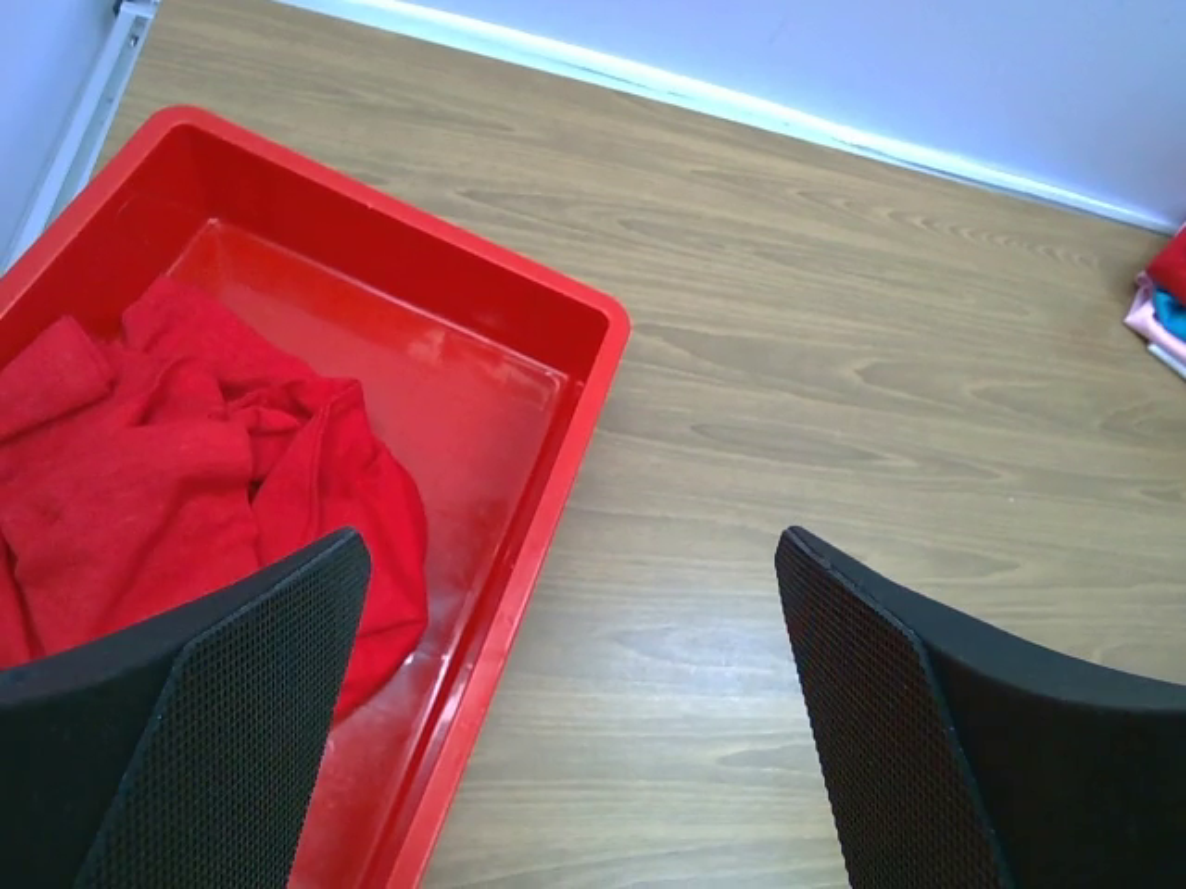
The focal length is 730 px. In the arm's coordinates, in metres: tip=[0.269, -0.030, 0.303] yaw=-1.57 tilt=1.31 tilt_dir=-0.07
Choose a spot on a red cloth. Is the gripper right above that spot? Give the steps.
Red cloth: pixel (178, 454)
Going straight down, the gripper lands at: (449, 690)
Offset right in the picture ≈ -0.139 m
Offset up in the picture ≈ 0.093 m
Picture right, in the arm's axes = (cos(yaw), sin(yaw)) = (cos(-1.57), sin(-1.57)) = (0.001, -1.000)
Picture up, in the arm's axes = (-sin(yaw), cos(yaw)) = (1.000, 0.001)
Move = offset right · picture right + offset up · picture up = -0.139 · (0.001, -1.000) + 0.093 · (1.000, 0.001) = (0.093, 0.139) m
Target = tip + move = (0.269, -0.030) + (0.093, 0.139) = (0.362, 0.109) m
Distance to move = √(0.093² + 0.139²) = 0.167 m
Lined up (within 0.02 m)? 0.167 ≥ 0.02, so no
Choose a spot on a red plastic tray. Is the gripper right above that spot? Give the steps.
Red plastic tray: pixel (484, 356)
Going straight down, the gripper lands at: (449, 690)
Offset right in the picture ≈ 0.005 m
Offset up in the picture ≈ 0.212 m
Picture right, in the arm's axes = (cos(yaw), sin(yaw)) = (cos(-1.57), sin(-1.57)) = (0.001, -1.000)
Picture up, in the arm's axes = (-sin(yaw), cos(yaw)) = (1.000, 0.001)
Move = offset right · picture right + offset up · picture up = 0.005 · (0.001, -1.000) + 0.212 · (1.000, 0.001) = (0.212, -0.005) m
Target = tip + move = (0.269, -0.030) + (0.212, -0.005) = (0.481, -0.035) m
Distance to move = √(0.212² + (-0.005)²) = 0.212 m
Lined up (within 0.02 m)? 0.212 ≥ 0.02, so no
